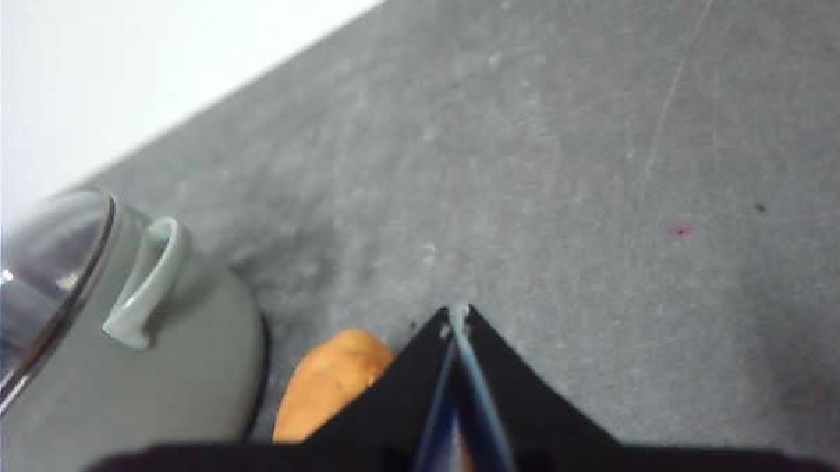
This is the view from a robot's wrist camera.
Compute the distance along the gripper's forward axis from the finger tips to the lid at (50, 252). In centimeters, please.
26.9
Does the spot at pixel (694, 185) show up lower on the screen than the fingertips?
no
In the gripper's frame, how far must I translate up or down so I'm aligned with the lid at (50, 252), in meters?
0.114 down
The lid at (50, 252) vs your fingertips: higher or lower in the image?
higher
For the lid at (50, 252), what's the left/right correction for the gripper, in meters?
0.273 left
